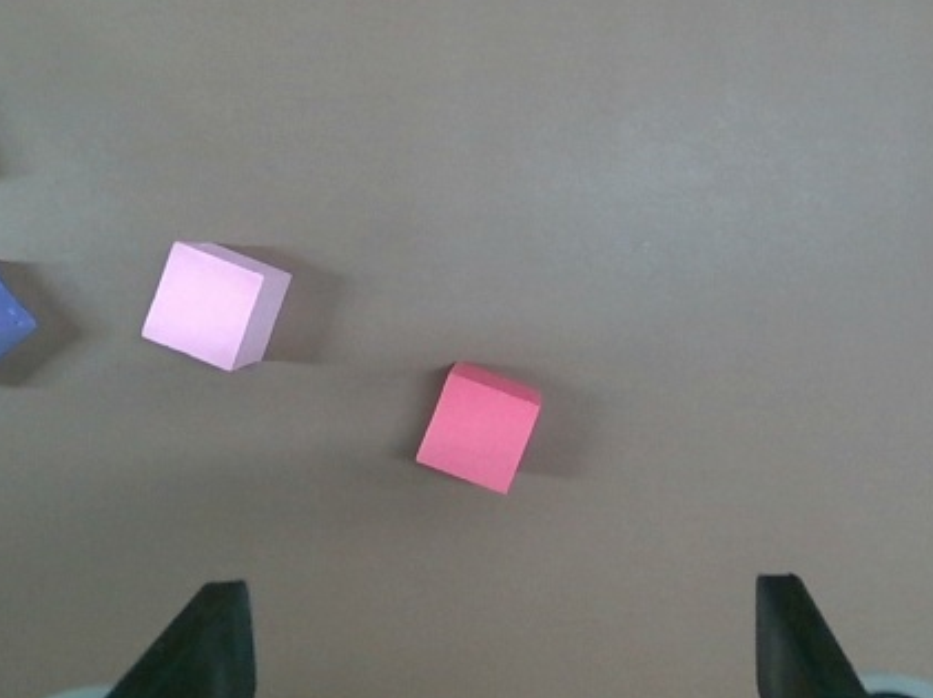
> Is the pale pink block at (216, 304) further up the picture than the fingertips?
yes
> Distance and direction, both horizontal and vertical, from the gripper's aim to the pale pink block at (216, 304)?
0.196 m to the left, then 0.001 m up
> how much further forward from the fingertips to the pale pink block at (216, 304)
0.357 m
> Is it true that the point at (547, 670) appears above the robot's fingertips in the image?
no
